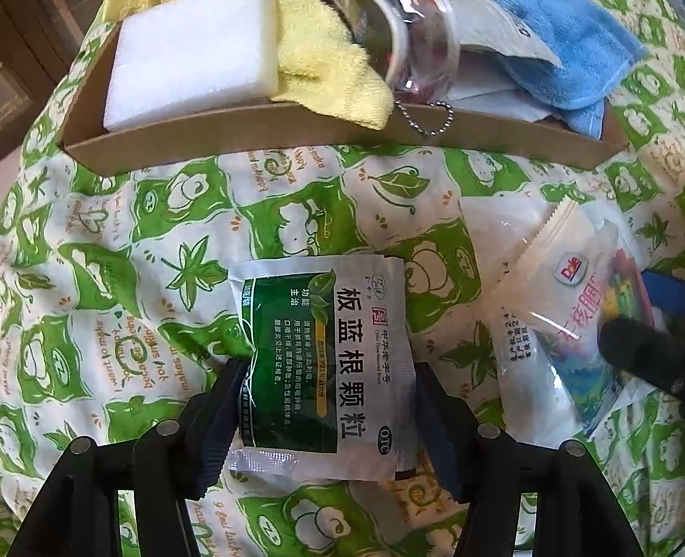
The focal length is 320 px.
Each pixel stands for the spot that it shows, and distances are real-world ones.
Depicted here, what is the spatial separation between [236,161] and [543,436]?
17.9cm

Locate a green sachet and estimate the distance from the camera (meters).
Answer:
(321, 363), 0.099 meters

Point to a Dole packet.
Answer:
(568,286)

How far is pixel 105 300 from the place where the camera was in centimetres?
10.1

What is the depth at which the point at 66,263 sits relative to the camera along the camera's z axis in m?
0.102

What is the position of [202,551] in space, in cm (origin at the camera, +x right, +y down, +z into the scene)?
(-5.1, 10.2, 7.7)

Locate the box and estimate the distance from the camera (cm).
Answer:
(331, 131), 12.4 cm

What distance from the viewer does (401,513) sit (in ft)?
0.313

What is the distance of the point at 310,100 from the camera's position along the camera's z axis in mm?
96

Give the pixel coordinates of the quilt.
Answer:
(125, 275)

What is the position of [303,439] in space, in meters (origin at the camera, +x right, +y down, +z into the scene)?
(-0.012, 0.052, 0.092)

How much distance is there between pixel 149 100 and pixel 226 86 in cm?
3.5

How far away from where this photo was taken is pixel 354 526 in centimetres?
9.1

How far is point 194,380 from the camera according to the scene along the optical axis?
100mm

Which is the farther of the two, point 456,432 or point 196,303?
point 196,303

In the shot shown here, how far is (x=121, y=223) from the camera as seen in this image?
0.114 metres

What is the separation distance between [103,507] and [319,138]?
150mm

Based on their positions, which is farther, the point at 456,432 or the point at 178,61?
the point at 178,61

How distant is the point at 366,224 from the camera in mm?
128

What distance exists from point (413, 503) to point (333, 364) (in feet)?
0.217
